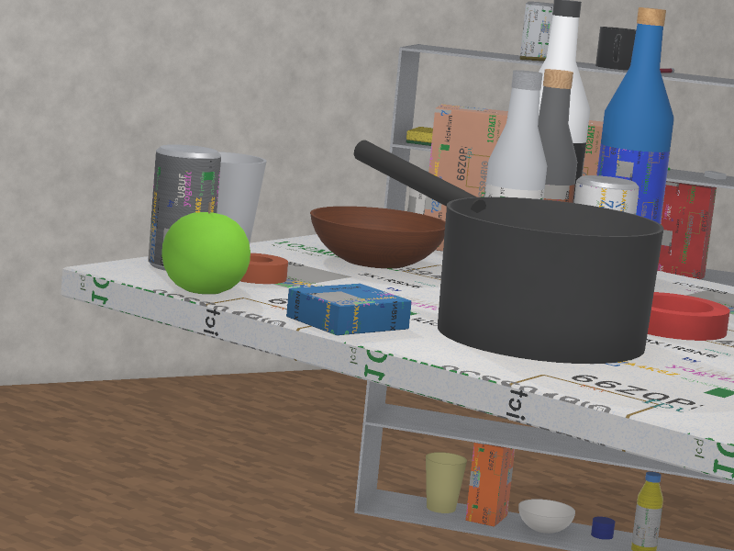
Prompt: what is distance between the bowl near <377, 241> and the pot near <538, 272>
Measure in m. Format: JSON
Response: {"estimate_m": 0.36}

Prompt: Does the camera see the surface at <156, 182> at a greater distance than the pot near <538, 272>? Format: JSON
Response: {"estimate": true}

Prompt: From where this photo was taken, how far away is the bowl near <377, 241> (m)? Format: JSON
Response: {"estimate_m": 1.88}

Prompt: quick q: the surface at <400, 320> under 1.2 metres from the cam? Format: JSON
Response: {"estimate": false}

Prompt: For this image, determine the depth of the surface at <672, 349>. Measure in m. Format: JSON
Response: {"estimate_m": 1.66}

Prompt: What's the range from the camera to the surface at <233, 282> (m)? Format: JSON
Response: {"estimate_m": 1.69}

